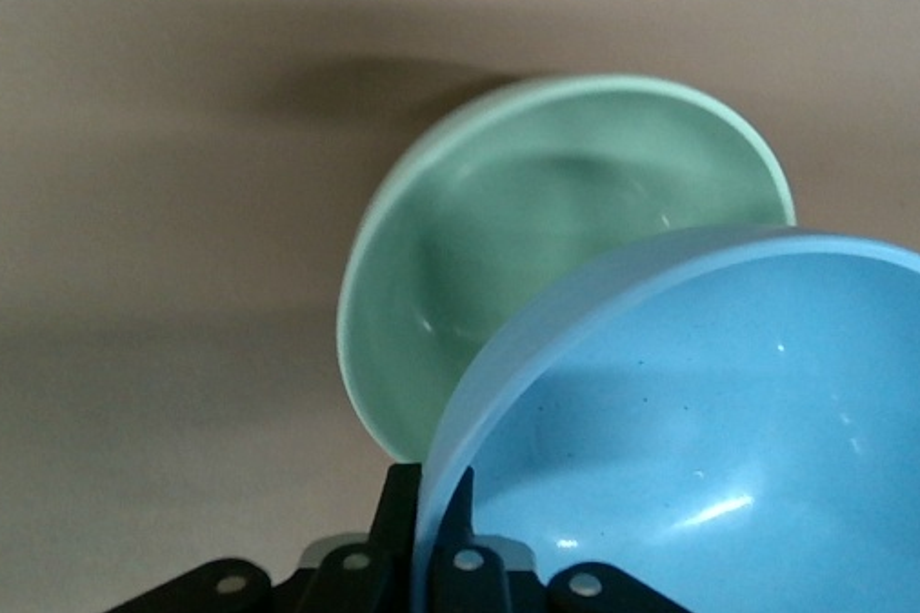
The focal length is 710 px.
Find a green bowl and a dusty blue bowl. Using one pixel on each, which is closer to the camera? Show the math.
Green bowl: at (522, 237), depth ≈ 23.2 cm
Dusty blue bowl: at (760, 455), depth ≈ 18.4 cm
Compare the depths: 18.4 < 23.2
Answer: dusty blue bowl
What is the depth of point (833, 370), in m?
0.170
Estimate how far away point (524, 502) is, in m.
0.174
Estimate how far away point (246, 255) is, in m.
0.220
